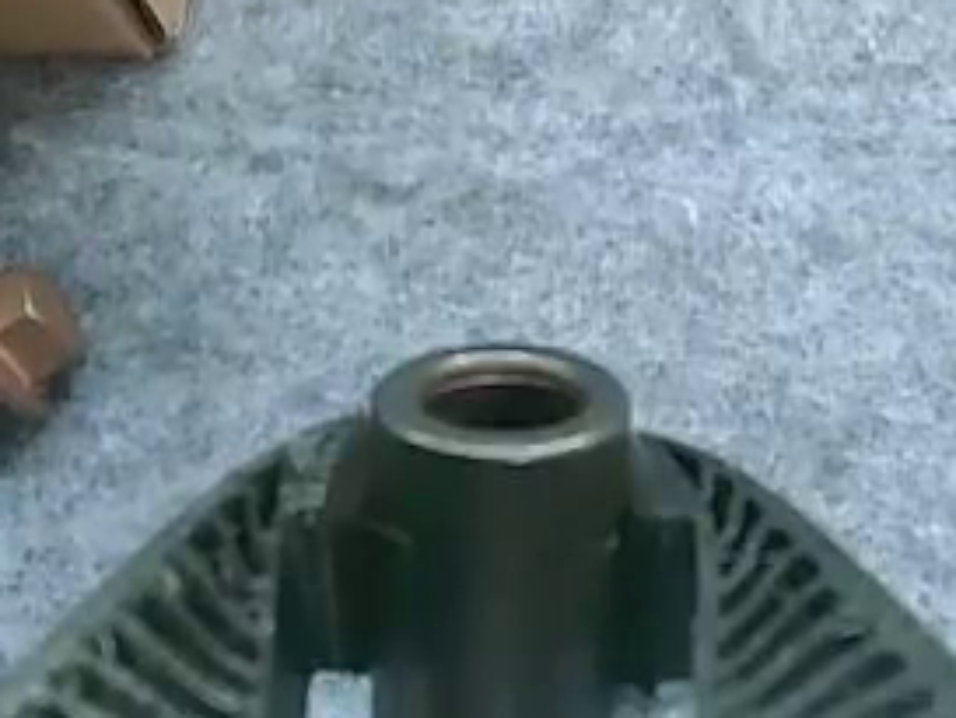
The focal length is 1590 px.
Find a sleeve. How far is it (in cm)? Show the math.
Location: (478, 618)
Edges: (331, 602), (621, 620)
Apparent span = √((621 − 331)² + (620 − 602)²) = 291 px
True span ≈ 2.1 cm
Depth = focal length × true span / apparent span = 1590 × 2.1 / 291 = 11.5 cm
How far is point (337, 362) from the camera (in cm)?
19.8
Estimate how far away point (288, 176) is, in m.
0.209
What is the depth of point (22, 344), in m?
0.189
